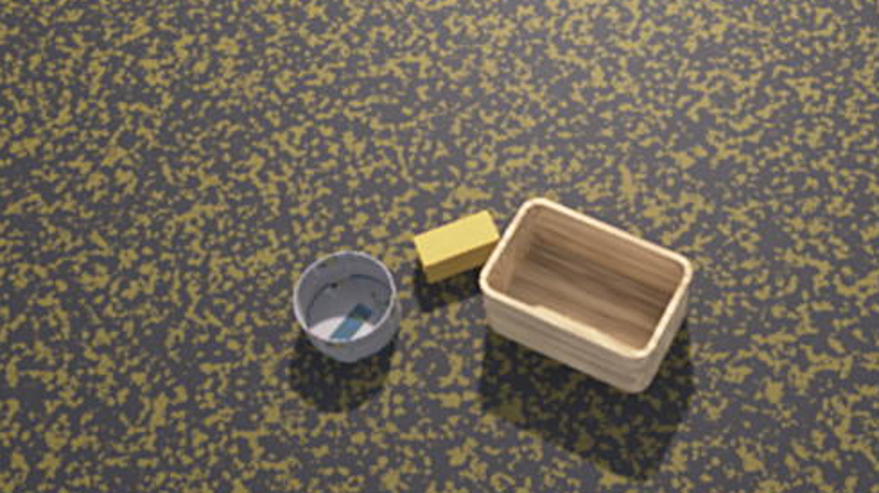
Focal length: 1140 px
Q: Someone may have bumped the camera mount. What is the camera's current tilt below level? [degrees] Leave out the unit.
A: 59
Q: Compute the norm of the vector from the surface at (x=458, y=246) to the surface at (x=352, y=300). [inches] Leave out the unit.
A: 4.9
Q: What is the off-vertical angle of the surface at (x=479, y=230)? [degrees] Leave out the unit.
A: 90
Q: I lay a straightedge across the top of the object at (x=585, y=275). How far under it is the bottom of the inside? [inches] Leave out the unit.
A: 3.0
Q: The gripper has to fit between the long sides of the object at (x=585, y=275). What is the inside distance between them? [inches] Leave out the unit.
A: 4.2
